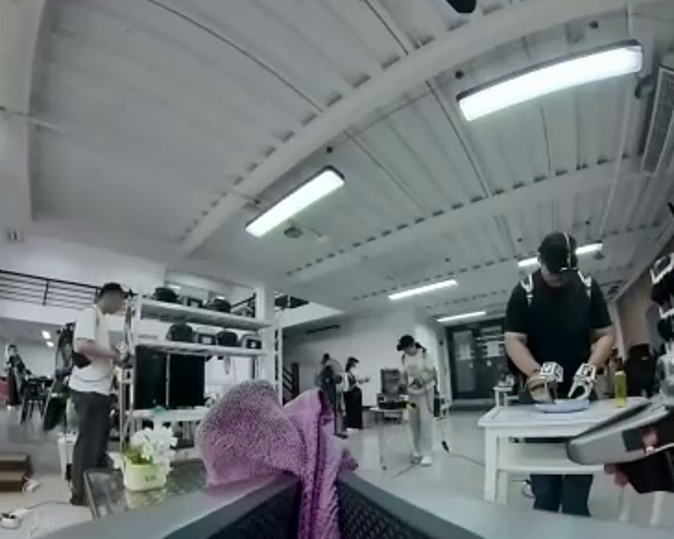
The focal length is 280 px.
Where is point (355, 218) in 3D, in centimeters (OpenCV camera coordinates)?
(22.8, -62.8, 350.4)

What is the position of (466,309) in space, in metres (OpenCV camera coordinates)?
(2.631, 0.730, 5.430)

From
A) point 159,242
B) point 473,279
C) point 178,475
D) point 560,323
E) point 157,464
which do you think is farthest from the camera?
point 473,279

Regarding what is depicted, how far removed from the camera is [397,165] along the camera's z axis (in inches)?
105.26

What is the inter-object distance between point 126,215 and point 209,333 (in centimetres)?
178.2

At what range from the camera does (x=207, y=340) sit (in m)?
3.076

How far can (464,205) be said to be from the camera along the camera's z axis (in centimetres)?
324.2

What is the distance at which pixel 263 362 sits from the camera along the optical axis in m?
3.900

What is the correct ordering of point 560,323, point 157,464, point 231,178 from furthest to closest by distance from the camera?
point 231,178 > point 560,323 > point 157,464

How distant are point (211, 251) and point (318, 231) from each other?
1.633 meters

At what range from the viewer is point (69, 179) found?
2122 mm

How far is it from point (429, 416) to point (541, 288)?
7.486ft

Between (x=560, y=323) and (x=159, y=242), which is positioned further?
(x=159, y=242)

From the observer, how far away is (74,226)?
102.35 inches

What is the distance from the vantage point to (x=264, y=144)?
7.626ft

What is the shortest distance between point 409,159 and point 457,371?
4576 millimetres

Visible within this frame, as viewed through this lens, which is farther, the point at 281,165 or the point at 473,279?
the point at 473,279

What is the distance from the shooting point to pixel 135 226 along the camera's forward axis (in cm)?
306.8

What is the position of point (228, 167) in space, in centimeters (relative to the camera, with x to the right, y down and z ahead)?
(-98.5, -98.4, 250.0)

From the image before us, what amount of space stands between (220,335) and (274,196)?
1.794 meters

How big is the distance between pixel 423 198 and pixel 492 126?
1097mm

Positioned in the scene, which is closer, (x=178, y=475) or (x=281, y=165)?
(x=178, y=475)

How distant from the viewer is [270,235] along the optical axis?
145.40 inches
